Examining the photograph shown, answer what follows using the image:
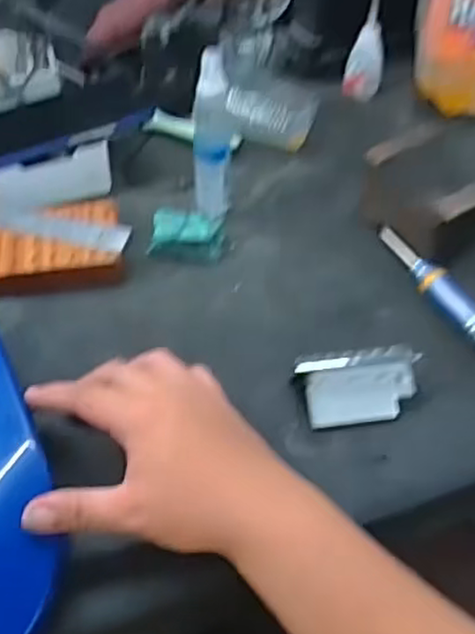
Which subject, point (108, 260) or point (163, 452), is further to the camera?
point (108, 260)

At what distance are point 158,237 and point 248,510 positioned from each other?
26.4cm

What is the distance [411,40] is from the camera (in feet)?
2.401

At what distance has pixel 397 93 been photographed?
0.746m

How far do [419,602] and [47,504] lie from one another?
205mm

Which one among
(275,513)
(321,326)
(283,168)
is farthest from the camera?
(283,168)

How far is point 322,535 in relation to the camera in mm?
381

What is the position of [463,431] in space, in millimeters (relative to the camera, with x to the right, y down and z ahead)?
(149, 78, 480)

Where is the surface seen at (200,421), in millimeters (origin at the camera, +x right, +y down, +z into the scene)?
(-22, 62, 409)

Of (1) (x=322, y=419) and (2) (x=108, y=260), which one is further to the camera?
(2) (x=108, y=260)

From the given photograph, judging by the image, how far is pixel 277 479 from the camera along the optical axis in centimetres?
39.8

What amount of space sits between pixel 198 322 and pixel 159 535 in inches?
7.61

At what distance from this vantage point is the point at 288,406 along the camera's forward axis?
19.30 inches

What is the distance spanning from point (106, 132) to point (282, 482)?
0.354m

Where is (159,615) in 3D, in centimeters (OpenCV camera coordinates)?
(-11.5, 44.7, 100.7)

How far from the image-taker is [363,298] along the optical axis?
563 mm

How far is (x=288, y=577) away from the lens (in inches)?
14.87

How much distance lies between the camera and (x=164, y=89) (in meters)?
0.689

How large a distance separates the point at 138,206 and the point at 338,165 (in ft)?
0.622

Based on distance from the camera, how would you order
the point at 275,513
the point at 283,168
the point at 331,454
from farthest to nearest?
the point at 283,168
the point at 331,454
the point at 275,513

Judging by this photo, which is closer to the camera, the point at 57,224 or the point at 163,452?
the point at 163,452

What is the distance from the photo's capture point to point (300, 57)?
2.435 ft

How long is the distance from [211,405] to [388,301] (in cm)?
19.5
